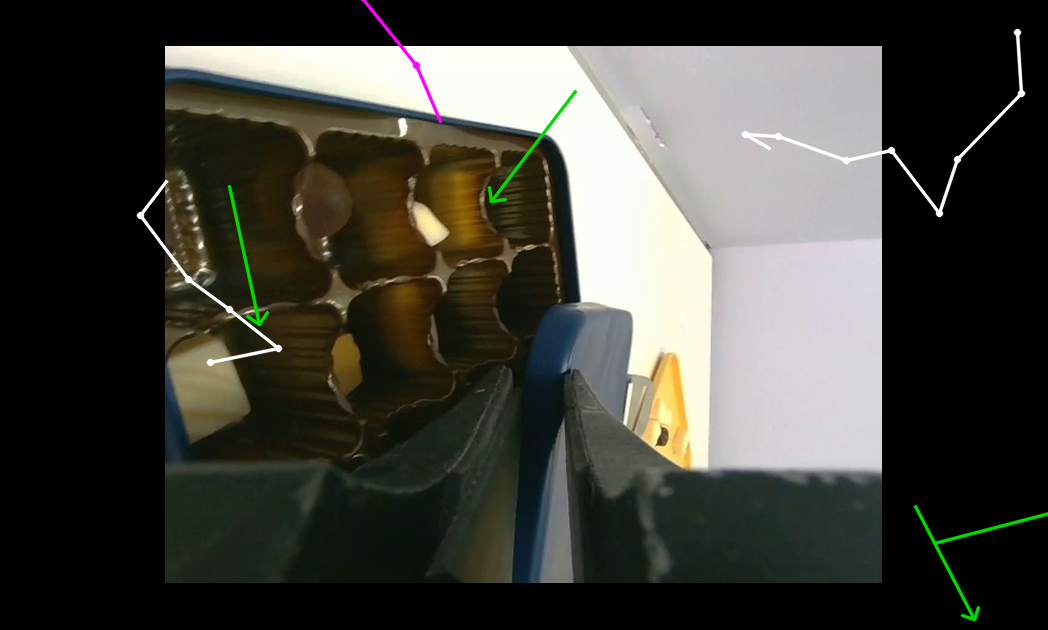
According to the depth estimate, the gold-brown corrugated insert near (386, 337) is 18.1 cm from the camera.
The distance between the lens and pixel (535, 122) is 32.7 cm.
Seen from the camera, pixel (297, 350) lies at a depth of 13.8 cm.
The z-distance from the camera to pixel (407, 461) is 7.7 cm.
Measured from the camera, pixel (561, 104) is 36.1 cm away.
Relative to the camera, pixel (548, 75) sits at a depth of 34.2 cm.
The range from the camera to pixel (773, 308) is 92.9 cm.
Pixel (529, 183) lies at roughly 22.1 cm from the camera.
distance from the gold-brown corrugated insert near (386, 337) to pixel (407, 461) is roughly 10.9 cm
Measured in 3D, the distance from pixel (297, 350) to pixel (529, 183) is 12.7 cm.
